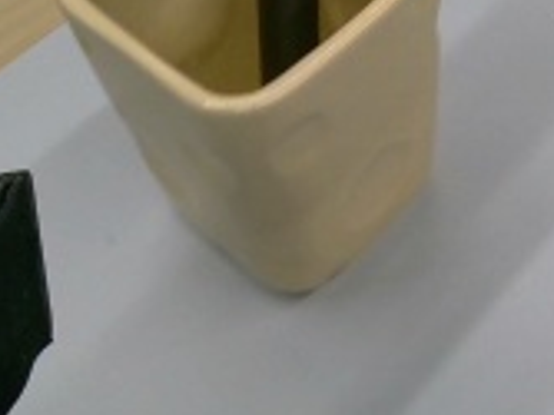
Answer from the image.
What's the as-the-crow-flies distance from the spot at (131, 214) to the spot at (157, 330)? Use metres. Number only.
0.051
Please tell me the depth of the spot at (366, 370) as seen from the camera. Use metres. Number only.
0.235
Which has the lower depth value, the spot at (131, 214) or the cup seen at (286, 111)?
cup seen at (286, 111)
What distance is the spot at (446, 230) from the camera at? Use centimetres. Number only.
25.7
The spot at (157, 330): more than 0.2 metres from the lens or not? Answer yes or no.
Yes
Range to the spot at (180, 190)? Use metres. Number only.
0.240
